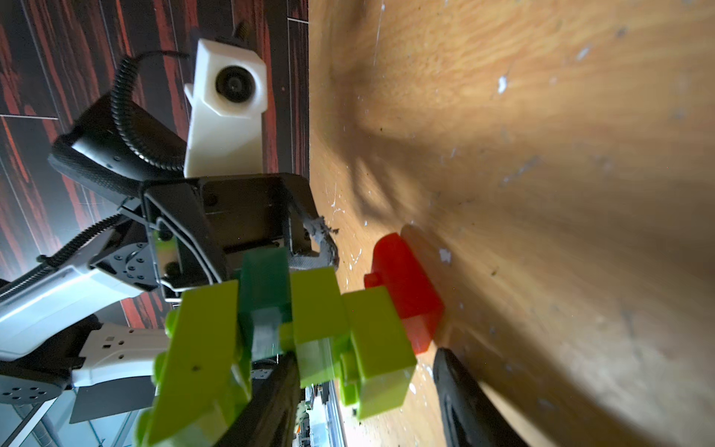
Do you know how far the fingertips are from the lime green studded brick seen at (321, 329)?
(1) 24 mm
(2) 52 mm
(1) 24 mm

